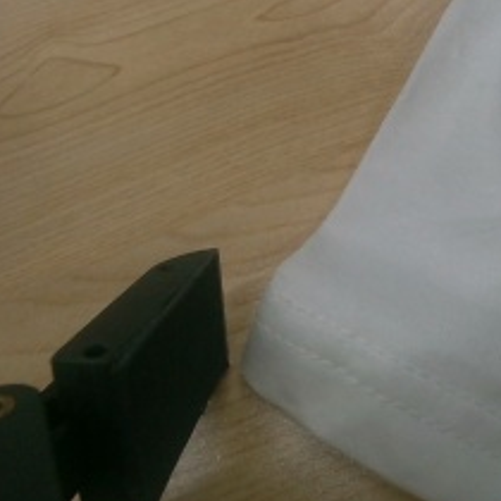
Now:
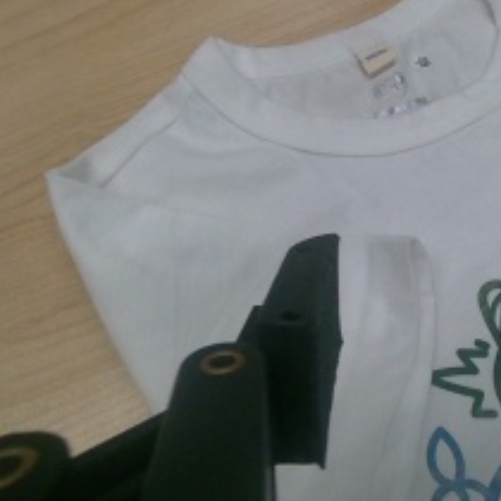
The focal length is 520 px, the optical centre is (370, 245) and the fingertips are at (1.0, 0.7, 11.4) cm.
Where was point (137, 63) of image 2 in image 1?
out of view
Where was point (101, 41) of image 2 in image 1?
out of view
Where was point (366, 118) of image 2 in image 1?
out of view
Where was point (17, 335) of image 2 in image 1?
[325, 163]
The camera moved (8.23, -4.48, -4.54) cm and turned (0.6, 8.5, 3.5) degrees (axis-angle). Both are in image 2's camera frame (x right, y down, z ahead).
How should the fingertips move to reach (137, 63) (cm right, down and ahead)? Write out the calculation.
In image 1: out of view, so can't triangulate
Depth ≈ 20.6 cm
Right of the camera = (x − centre x) × depth ÷ focal length = (137 − 370) × 20.6 ÷ 520 = -9.2 cm
Down from the camera = (y − centre y) × depth ÷ focal length = (63 − 245) × 20.6 ÷ 520 = -7.2 cm
From the fingertips = (right, down, depth) − fingertips = (-9.2, -7.2, 20.6) − (1.0, 0.7, 11.4) = (-10.2, -7.9, 9.2) cm
If I closed now, would that point be between the fingertips? no
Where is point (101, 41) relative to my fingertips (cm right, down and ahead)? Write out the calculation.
In image 1: out of view, so can't triangulate
Depth ≈ 20.8 cm
Right of the camera ≈ -10.9 cm
Down from the camera ≈ -8.3 cm
From the fingertips = (right, down, depth) − fingertips = (-10.9, -8.3, 20.8) − (1.0, 0.7, 11.4) = (-11.9, -9.0, 9.4) cm
If I closed now, would that point be between the fingertips? no
